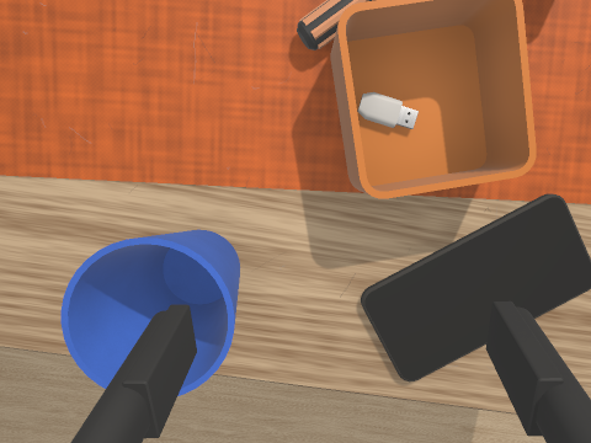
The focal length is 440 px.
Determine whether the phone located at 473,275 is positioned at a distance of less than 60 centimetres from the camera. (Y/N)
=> Y.
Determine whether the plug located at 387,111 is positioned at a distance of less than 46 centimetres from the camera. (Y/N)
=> Y.
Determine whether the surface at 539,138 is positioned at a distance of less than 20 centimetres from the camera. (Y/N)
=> N.
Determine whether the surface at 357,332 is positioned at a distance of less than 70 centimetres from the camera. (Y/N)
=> Y.
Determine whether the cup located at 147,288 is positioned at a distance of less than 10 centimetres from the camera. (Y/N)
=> N.
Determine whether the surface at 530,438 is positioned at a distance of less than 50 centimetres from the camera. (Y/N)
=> N.
